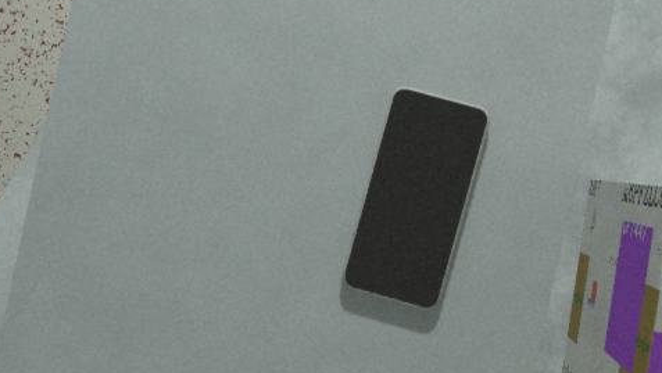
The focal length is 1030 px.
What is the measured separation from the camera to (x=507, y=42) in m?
0.715

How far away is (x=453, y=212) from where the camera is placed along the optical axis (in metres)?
0.712

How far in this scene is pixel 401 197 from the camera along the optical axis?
2.341ft

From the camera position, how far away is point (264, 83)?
2.379ft

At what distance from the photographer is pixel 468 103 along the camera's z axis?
2.332 ft

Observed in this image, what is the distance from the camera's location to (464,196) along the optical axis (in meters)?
0.711

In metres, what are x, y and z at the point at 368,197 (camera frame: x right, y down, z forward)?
(0.026, 0.008, 0.715)

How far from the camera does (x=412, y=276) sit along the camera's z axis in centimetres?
71.5

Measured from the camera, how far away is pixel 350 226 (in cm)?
72.4

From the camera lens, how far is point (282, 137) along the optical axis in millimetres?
726
